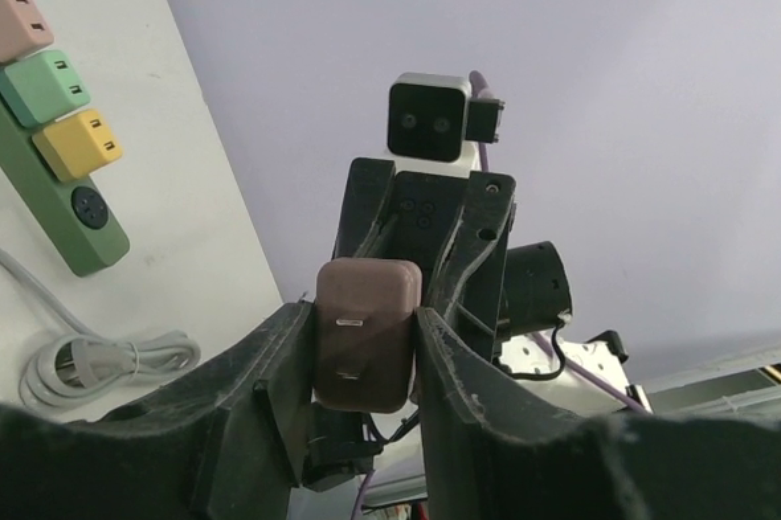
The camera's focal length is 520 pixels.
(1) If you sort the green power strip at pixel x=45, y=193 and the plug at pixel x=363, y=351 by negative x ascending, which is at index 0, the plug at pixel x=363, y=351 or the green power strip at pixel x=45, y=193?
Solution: the plug
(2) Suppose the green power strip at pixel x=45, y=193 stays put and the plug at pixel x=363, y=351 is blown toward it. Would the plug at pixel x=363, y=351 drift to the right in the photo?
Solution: no
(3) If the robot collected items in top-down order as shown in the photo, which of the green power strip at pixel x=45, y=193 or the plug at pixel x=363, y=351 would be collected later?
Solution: the plug
